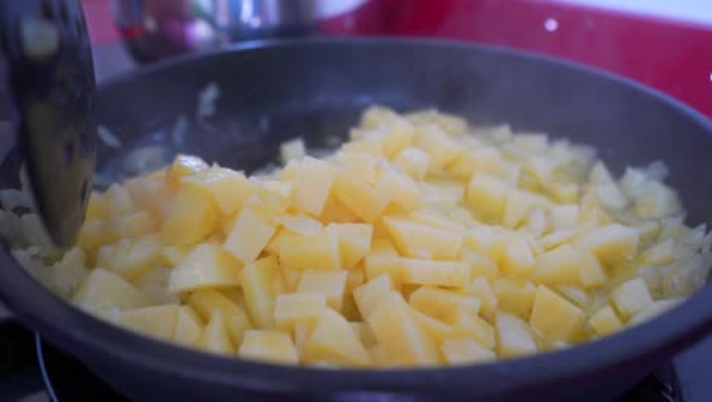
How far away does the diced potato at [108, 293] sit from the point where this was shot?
Maybe 11.5 in.
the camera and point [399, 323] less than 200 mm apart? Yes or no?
no
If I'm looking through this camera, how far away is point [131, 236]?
Estimated at 12.9 in.
